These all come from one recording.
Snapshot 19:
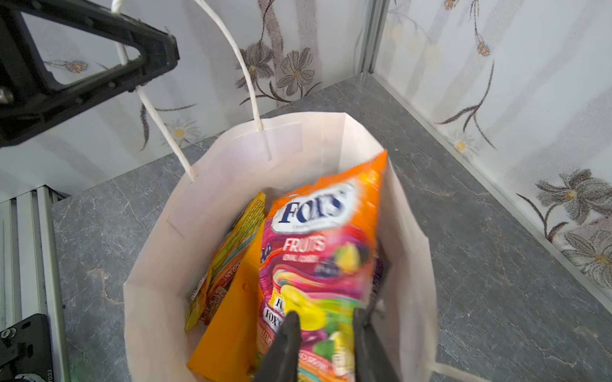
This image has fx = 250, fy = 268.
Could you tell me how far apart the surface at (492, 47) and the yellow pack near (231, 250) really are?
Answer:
They're about 0.501 metres apart.
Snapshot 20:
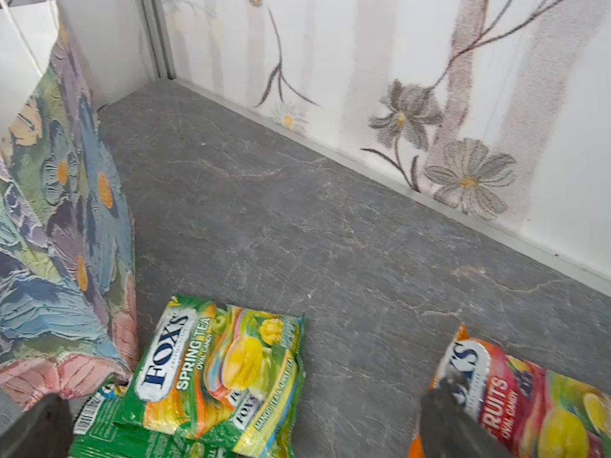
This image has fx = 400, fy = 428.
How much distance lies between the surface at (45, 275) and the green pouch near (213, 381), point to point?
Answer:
approx 0.164 metres
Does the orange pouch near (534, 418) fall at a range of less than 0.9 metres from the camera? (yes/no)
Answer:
yes
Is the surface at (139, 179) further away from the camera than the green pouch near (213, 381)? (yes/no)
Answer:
yes
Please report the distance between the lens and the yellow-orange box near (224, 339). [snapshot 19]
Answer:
The camera is 0.213 metres from the yellow-orange box near (224, 339).
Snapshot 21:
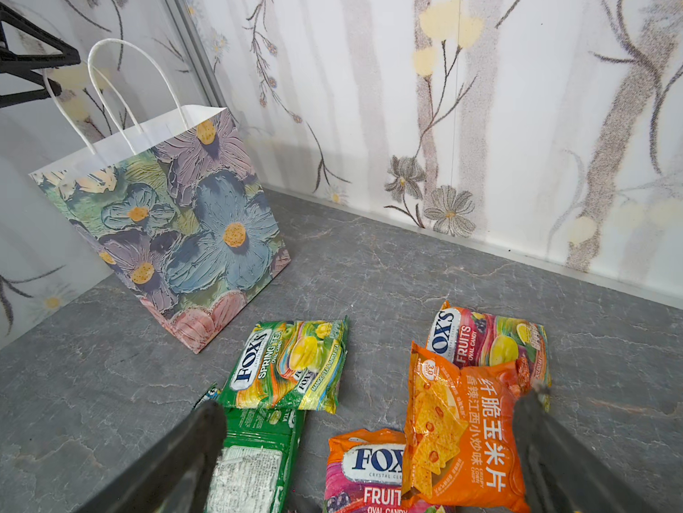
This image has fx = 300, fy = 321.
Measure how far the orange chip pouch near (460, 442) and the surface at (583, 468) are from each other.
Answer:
0.268 metres or so.
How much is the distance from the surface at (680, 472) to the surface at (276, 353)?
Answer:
It comes to 0.432 metres.
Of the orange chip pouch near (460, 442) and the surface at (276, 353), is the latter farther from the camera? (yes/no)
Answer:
yes
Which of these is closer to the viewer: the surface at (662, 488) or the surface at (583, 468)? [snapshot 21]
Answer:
The surface at (583, 468) is in front.
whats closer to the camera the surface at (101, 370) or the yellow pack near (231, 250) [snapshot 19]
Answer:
The yellow pack near (231, 250) is the nearer one.
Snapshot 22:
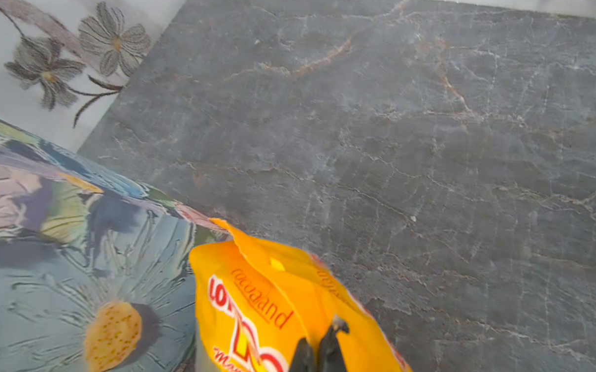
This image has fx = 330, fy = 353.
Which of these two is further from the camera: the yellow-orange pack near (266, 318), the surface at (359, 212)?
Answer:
That's the surface at (359, 212).
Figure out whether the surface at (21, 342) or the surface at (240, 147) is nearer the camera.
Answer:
The surface at (21, 342), I think.
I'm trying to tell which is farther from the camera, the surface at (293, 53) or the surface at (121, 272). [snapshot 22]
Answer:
The surface at (293, 53) is the farther one.
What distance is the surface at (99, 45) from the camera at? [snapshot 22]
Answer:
About 0.551 metres.
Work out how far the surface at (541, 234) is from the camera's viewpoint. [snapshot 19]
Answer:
The camera is 0.443 metres from the surface at (541, 234).
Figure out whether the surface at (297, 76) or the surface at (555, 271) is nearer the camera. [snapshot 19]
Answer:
The surface at (555, 271), by the look of it.
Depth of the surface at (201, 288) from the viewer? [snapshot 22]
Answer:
The depth is 0.143 metres.
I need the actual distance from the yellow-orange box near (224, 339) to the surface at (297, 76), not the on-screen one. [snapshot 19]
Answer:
Best guess: 0.533 metres.
